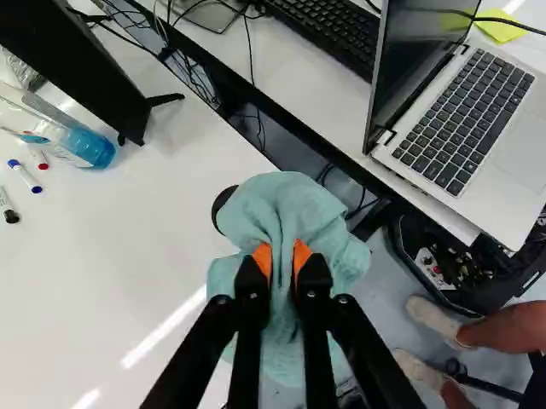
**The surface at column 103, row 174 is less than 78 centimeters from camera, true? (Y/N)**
Y

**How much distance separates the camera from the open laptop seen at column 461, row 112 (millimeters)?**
306 millimeters, roughly.

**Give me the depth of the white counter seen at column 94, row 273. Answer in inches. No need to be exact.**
The camera is 13 inches from the white counter seen at column 94, row 273.

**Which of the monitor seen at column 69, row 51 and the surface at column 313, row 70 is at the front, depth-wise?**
It's the monitor seen at column 69, row 51.

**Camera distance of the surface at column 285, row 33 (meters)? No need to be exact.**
I'd say 0.41 meters.

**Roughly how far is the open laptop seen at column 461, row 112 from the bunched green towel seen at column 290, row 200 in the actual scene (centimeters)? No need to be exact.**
approx 34 centimeters

